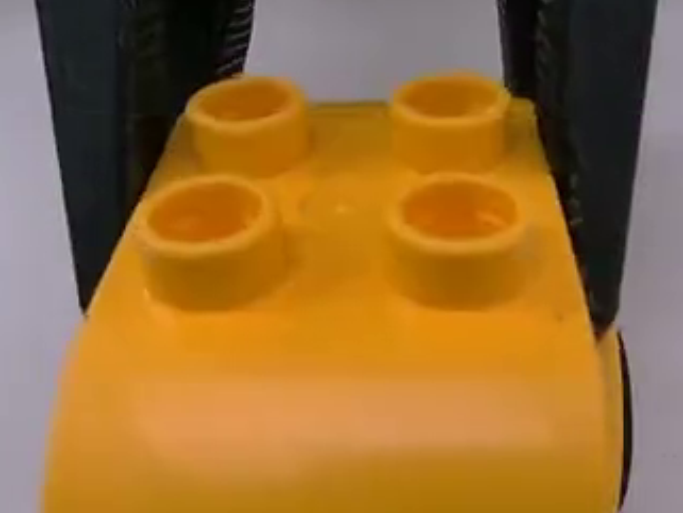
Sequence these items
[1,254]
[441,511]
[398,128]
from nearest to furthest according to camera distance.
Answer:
[441,511], [398,128], [1,254]

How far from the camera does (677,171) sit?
0.526ft

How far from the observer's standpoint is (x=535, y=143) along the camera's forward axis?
0.239 ft

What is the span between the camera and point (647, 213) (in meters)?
0.15

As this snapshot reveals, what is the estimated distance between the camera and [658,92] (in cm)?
18.0

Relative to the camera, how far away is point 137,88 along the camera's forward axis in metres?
0.07

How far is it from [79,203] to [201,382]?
2.7cm

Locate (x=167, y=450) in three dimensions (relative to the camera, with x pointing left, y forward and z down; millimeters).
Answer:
(10, 48, 11)

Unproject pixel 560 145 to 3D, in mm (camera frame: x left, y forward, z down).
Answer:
(-18, 70, -9)

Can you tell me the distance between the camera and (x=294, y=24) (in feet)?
0.71

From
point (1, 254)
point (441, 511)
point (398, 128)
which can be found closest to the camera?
point (441, 511)

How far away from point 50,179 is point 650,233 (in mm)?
119

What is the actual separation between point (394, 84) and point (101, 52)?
0.13m

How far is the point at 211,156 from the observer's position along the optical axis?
0.07 meters

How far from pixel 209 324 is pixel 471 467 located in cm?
1.9

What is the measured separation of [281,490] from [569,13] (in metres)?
0.04

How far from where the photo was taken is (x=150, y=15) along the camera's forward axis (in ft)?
0.25

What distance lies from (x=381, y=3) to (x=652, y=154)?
0.285 ft

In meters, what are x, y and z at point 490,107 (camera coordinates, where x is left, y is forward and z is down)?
(-0.013, 0.073, -0.013)

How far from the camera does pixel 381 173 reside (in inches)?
2.73

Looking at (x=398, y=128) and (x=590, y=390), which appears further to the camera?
(x=398, y=128)

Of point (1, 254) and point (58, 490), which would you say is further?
point (1, 254)
